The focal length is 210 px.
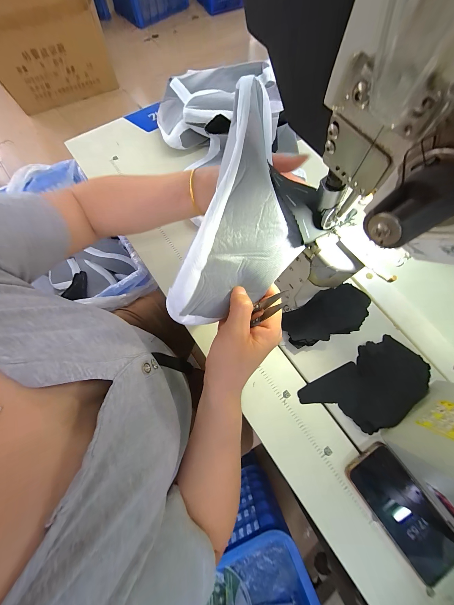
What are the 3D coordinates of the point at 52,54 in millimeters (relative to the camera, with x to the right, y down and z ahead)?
(-1057, -1501, 1290)

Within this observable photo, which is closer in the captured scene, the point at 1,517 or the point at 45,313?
the point at 1,517

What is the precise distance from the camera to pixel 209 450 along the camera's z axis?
0.247 meters

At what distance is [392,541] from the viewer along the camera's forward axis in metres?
0.301

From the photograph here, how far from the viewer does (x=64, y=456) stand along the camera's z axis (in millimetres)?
154

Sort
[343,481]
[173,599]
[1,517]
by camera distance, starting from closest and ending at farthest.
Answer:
1. [1,517]
2. [173,599]
3. [343,481]

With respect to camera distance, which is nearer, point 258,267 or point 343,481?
point 258,267

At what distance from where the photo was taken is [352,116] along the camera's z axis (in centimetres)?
10.8

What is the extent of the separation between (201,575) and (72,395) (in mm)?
212

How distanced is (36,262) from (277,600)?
1059 mm

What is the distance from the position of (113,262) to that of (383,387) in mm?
764

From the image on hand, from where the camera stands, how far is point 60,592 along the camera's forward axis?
11.9 cm

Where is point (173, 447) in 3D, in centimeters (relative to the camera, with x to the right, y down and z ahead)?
(-5.5, 15.0, 22.1)

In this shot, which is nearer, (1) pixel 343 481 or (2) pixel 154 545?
(2) pixel 154 545

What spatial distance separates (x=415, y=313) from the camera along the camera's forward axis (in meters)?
0.371

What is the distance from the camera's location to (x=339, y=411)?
0.341 metres

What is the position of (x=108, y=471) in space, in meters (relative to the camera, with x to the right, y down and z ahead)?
(-0.092, 0.132, 0.166)

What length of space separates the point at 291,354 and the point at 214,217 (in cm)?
27.0

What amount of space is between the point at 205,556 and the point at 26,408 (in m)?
0.225

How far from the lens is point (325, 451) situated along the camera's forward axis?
12.96 inches

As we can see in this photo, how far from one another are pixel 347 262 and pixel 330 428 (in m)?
0.275

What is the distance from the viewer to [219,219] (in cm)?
19.0

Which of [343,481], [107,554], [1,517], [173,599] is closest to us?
[1,517]
